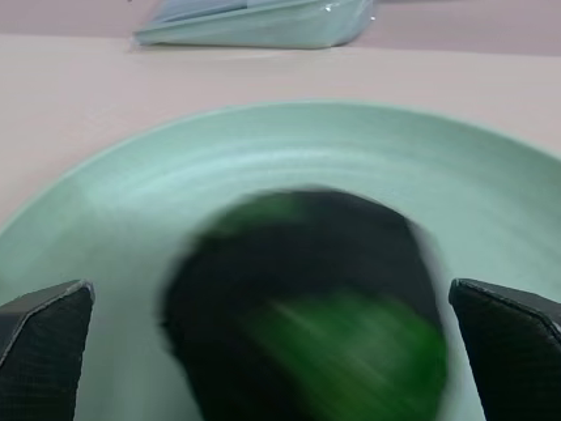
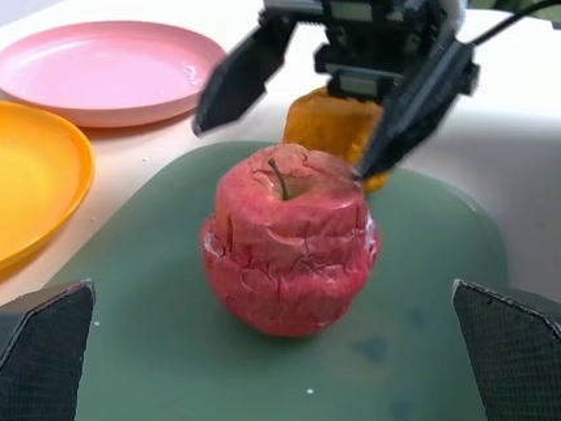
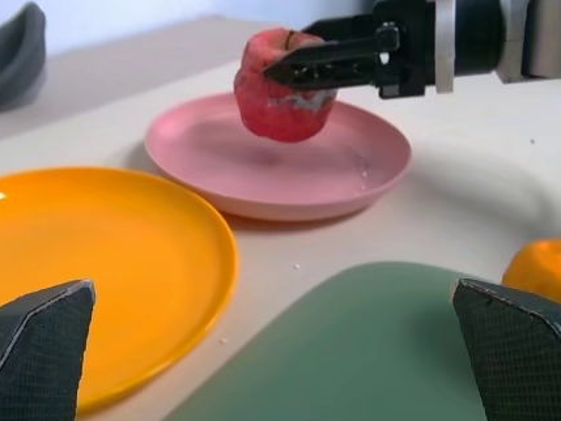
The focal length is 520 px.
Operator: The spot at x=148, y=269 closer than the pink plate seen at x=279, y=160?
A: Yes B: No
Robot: A
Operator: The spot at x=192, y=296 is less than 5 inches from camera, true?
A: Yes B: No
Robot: B
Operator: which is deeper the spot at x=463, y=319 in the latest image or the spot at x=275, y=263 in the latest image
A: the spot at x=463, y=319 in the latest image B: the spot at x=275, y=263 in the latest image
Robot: B
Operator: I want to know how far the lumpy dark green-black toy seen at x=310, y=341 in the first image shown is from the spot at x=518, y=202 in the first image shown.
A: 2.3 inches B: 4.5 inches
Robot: B
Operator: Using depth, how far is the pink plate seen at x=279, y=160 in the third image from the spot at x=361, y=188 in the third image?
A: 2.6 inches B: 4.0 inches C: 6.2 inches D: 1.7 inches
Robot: A
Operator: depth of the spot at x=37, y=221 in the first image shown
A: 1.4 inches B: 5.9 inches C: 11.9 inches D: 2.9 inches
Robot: B
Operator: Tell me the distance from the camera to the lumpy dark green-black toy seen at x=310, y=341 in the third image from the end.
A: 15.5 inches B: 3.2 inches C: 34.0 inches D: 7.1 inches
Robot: B
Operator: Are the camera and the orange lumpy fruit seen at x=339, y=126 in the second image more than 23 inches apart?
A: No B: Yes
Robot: A
